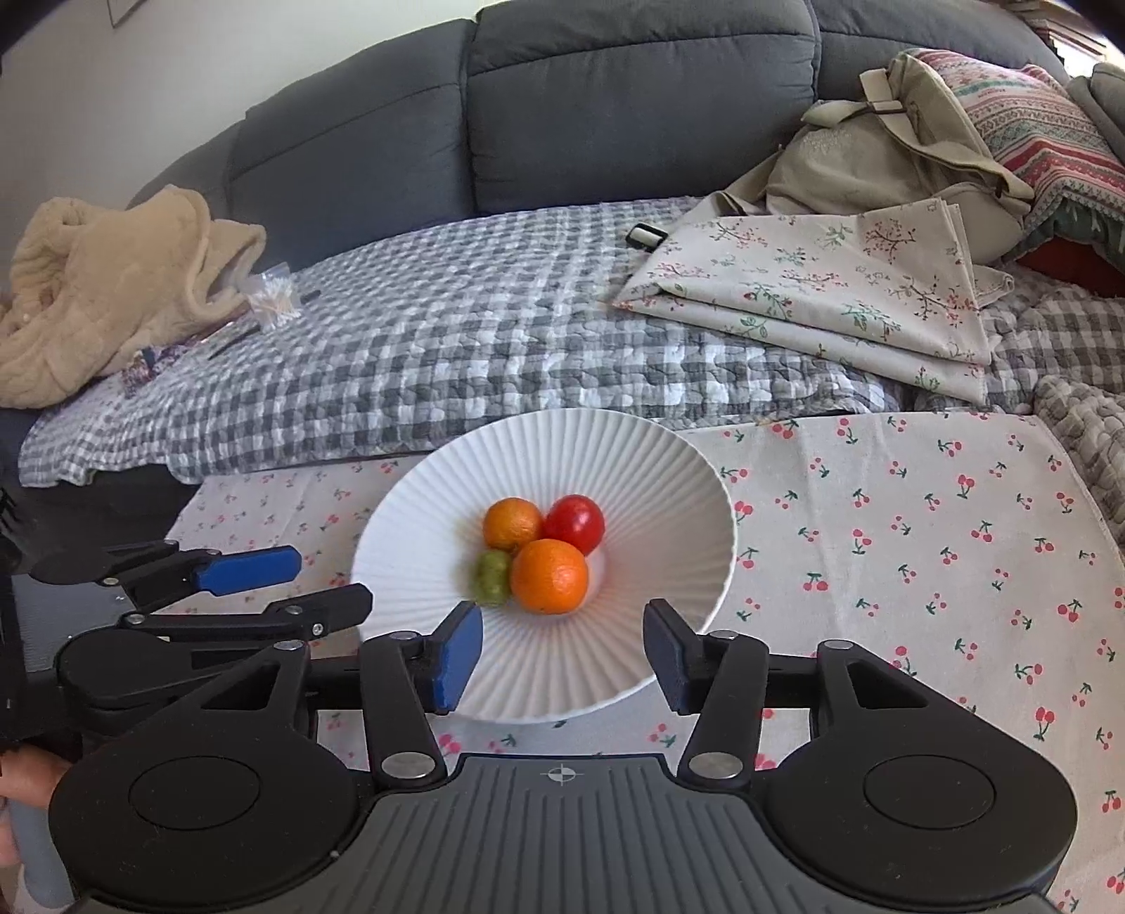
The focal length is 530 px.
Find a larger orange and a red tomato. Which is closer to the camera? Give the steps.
Larger orange: pixel (548, 578), depth ≈ 25.9 cm
Red tomato: pixel (576, 522), depth ≈ 28.9 cm
Depths: 25.9 < 28.9
Closer to the camera: larger orange
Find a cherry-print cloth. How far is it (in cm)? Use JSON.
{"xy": [950, 544], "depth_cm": 24.6}
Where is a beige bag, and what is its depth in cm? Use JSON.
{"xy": [912, 144], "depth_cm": 39.0}
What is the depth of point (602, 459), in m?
0.33
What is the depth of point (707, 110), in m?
0.60
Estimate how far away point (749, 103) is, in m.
0.57
